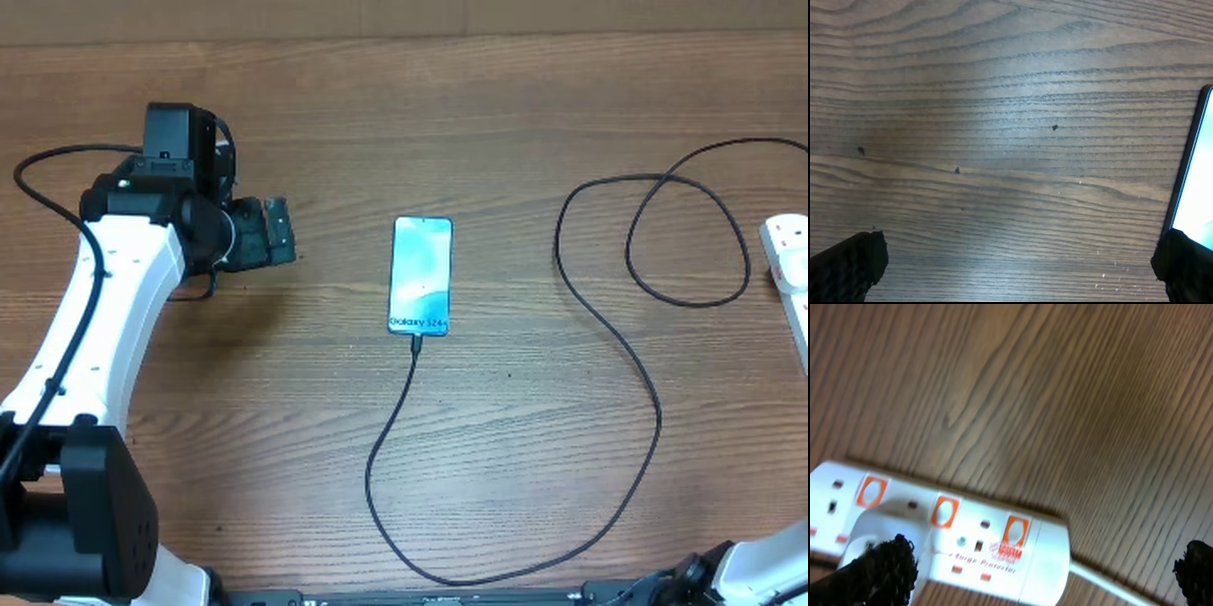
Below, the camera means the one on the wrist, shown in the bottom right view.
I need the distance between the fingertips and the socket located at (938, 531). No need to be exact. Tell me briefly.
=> About 134 millimeters from the socket located at (938, 531).
